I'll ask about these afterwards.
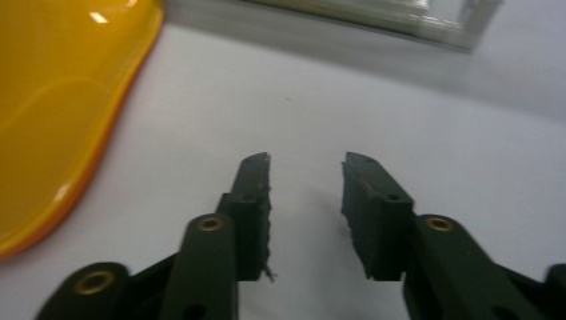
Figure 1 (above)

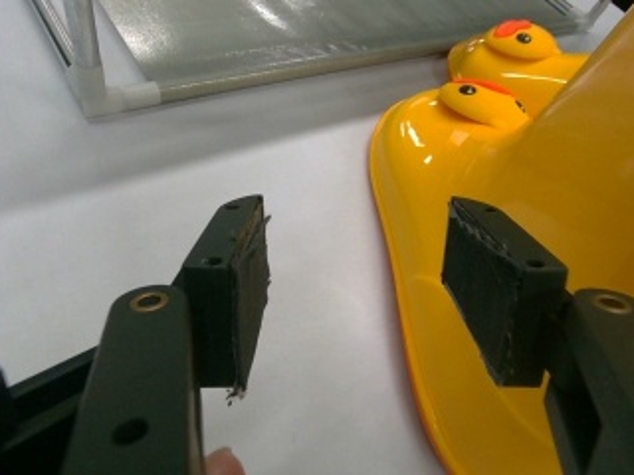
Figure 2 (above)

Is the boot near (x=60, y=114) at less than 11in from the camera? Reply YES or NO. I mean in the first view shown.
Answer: YES
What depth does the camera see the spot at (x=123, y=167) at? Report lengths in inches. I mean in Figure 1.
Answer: Approximately 5.4in.
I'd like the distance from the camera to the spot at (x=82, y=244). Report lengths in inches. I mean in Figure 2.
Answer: About 6.6in.
